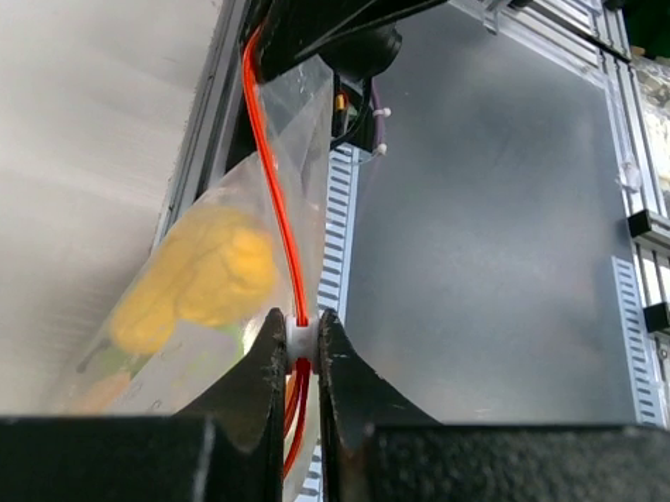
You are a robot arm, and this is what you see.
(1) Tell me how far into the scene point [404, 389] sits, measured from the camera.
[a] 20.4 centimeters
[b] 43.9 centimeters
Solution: [b]
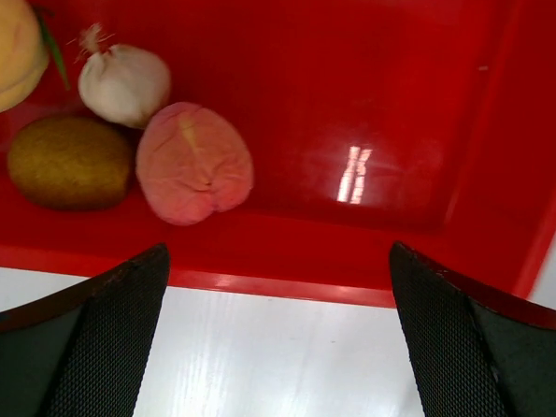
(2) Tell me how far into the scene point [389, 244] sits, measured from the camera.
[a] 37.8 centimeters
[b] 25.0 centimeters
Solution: [b]
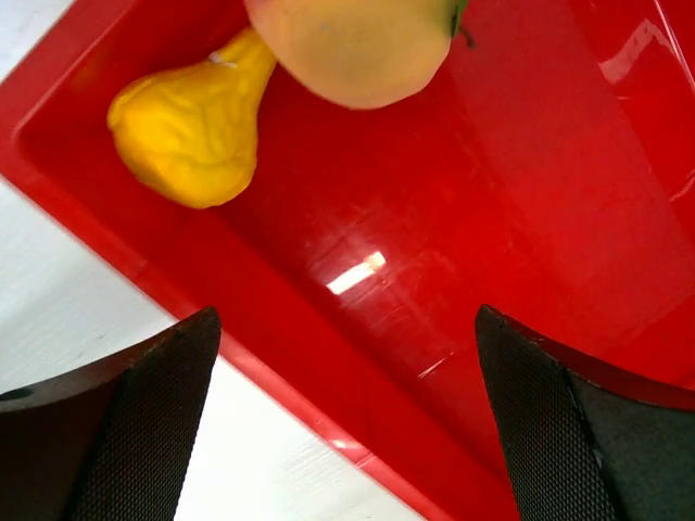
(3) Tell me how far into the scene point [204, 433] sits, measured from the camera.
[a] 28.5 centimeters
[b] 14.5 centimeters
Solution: [a]
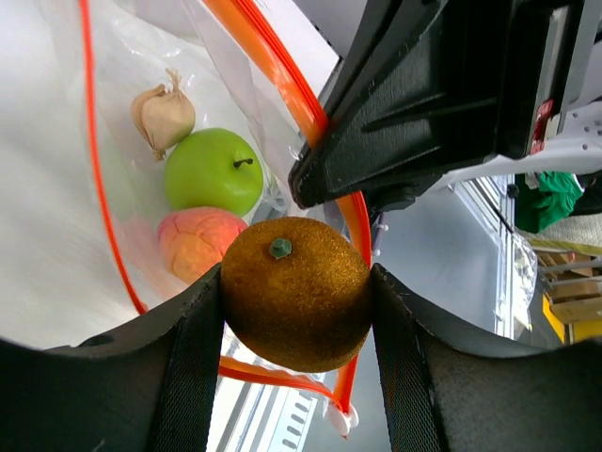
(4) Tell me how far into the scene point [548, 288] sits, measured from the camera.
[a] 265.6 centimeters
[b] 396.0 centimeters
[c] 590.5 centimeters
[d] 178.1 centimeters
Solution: [b]
